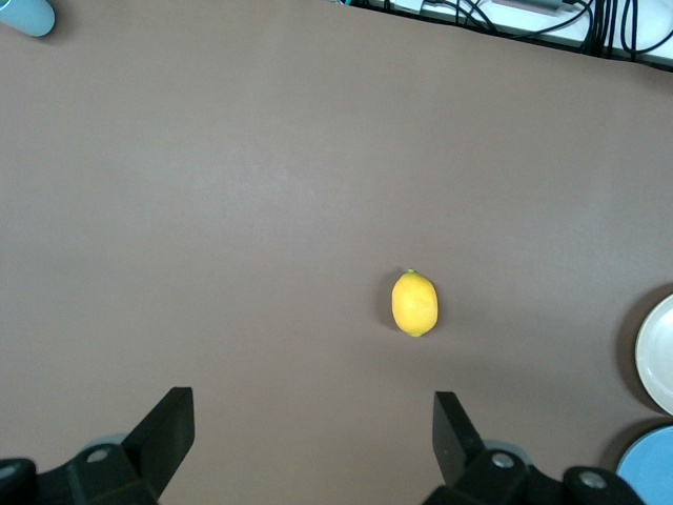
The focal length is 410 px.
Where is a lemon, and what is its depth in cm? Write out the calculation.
Position in the image: (414, 295)
Opposite edges: (415, 270), (415, 336)
Size in pixels = 336 - 270 = 66 px
Real size: about 8.9 cm
Depth = focal length * real size / size in pixels = 410 * 8.9 / 66 = 55.3 cm
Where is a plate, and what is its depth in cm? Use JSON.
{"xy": [655, 337], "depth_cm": 57.3}
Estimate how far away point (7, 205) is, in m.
0.64
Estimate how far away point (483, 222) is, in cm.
59.5
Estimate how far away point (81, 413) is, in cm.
64.1
